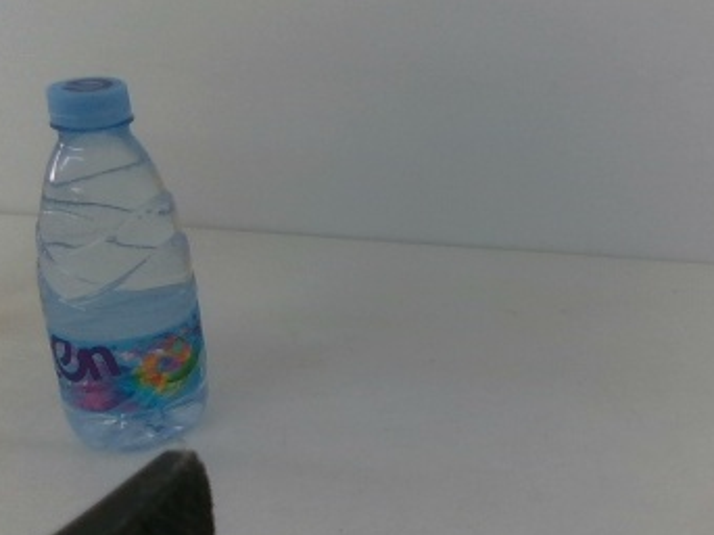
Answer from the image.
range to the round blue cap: 382 mm
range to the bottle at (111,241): 397 mm
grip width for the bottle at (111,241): 63 mm
